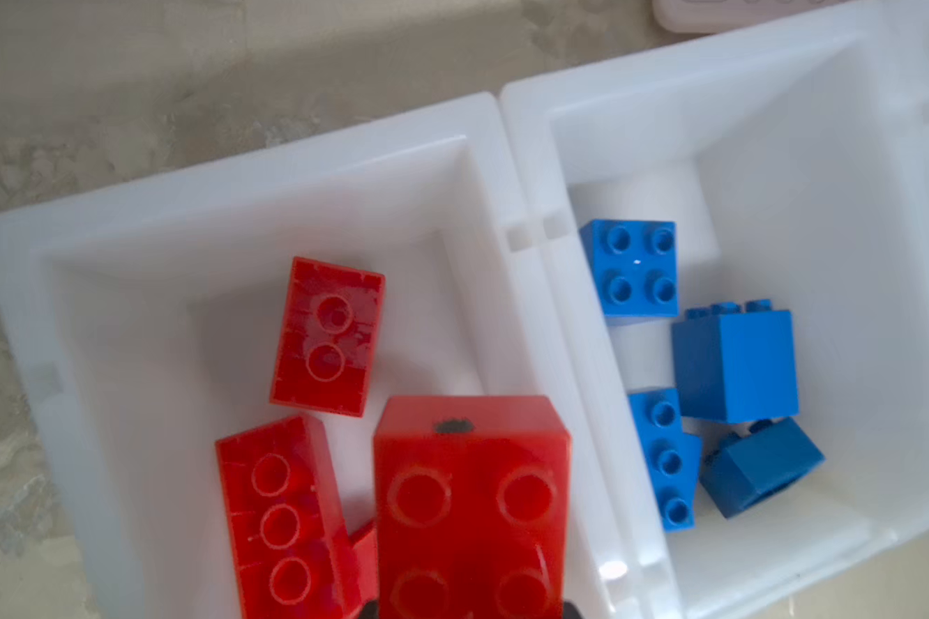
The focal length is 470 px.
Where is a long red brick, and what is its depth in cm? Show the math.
Location: (471, 538)
Opposite edges: (379, 592), (561, 592)
Span in pixels = 561 − 379 = 182 px
True span ≈ 3.1 cm
Distance = focal length × true span / span in pixels = 470 × 3.1 / 182 = 8.0 cm
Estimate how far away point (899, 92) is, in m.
0.138
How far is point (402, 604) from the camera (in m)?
0.079
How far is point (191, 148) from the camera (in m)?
0.181
